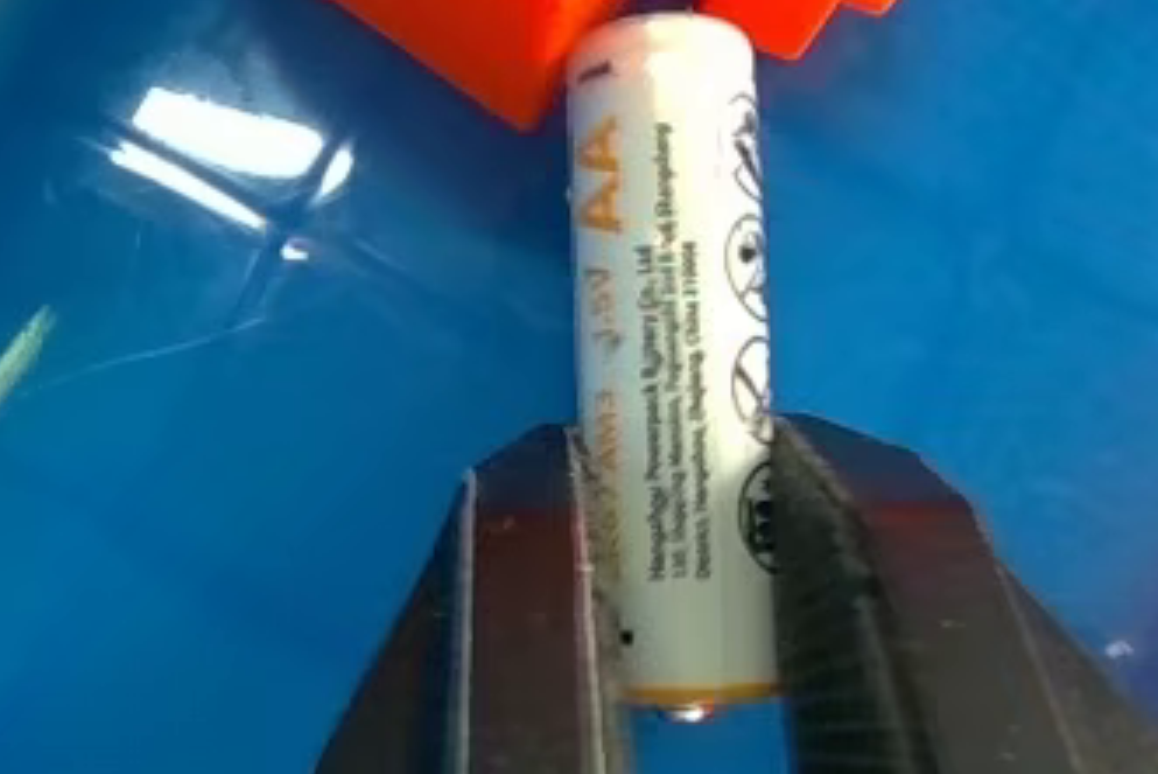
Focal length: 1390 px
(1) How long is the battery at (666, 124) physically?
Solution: 4.9 cm
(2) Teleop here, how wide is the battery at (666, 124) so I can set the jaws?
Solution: 1.3 cm
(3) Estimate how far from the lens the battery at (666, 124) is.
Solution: 10.0 cm
